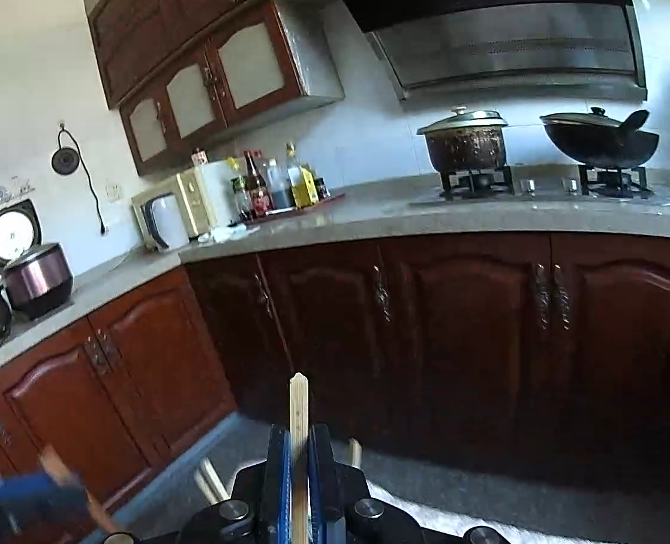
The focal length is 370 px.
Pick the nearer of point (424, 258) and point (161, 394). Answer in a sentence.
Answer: It looks like point (424, 258) is nearer.
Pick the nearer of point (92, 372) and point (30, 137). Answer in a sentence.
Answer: It looks like point (92, 372) is nearer.
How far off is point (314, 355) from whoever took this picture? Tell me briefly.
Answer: Approximately 1123 millimetres.
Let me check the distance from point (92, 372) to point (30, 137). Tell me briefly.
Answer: 1150 millimetres or so.
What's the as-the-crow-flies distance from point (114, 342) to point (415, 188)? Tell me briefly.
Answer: Looks like 1099 millimetres.
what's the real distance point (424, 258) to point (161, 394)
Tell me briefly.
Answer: Straight line: 992 millimetres.
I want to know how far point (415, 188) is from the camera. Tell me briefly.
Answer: Around 1180 millimetres.
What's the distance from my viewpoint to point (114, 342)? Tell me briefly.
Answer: Close to 1027 millimetres.
